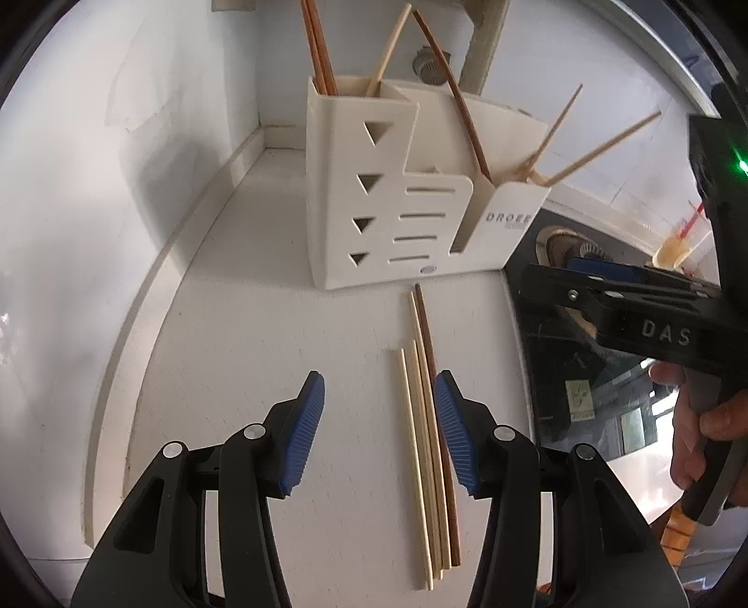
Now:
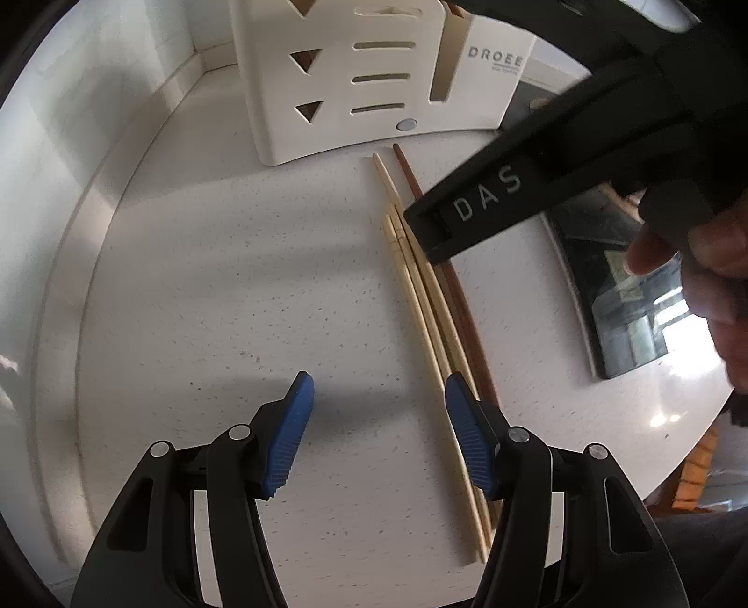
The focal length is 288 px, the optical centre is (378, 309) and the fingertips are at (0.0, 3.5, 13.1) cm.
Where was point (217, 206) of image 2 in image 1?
[275, 311]
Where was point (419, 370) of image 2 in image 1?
[405, 461]
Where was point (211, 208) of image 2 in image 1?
[271, 312]
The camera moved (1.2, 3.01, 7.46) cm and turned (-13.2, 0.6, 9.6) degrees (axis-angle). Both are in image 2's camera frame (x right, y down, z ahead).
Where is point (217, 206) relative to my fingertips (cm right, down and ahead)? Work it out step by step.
Match in image 1: (275, 311)
Lens distortion: too large to triangulate
Estimated depth ≈ 15.9 cm
Right of the camera ≈ -10.6 cm
Down from the camera ≈ -6.8 cm
Offset = (right, down, depth) - fingertips = (-10.6, -6.8, 15.9) - (0.0, 3.5, 13.1) = (-10.6, -10.3, 2.8) cm
Is that point where the fingertips would close? no
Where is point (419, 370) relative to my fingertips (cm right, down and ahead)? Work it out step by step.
Match in image 1: (405, 461)
Lens distortion: too large to triangulate
Estimated depth ≈ 13.4 cm
Right of the camera = (x - centre x) · depth / focal length = (419 - 378) · 13.4 / 288 = 1.9 cm
Down from the camera = (y - centre y) · depth / focal length = (370 - 309) · 13.4 / 288 = 2.8 cm
Offset = (right, down, depth) - fingertips = (1.9, 2.8, 13.4) - (0.0, 3.5, 13.1) = (1.9, -0.7, 0.3) cm
Is that point where the fingertips would close? yes
